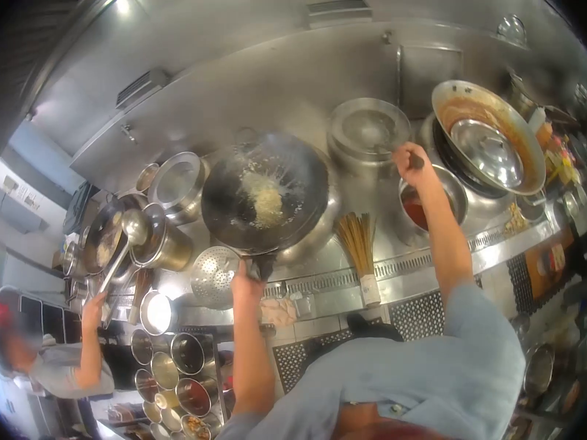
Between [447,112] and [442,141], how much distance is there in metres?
0.12

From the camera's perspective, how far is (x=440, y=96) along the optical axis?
2.033 feet

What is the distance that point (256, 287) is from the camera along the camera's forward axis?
531 millimetres

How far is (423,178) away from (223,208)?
2.086ft

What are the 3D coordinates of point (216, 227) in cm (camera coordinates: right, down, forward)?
(-25.3, 2.4, 71.1)

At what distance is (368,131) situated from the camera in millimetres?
771

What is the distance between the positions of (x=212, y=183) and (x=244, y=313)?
19.92 inches

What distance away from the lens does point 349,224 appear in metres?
0.72

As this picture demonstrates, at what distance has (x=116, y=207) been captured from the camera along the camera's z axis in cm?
92.8

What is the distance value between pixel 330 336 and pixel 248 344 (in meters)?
1.01

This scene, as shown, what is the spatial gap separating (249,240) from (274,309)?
0.24 metres

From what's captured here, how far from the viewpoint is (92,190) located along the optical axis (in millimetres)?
1345

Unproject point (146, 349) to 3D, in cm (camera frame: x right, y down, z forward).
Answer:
(-63.7, 56.6, 70.0)

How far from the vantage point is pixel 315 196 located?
2.313ft

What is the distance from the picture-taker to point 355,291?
0.67m

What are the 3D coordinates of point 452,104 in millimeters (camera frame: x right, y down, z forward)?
(644, -467, 646)

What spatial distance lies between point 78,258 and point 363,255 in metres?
1.58

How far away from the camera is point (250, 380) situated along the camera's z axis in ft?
1.16
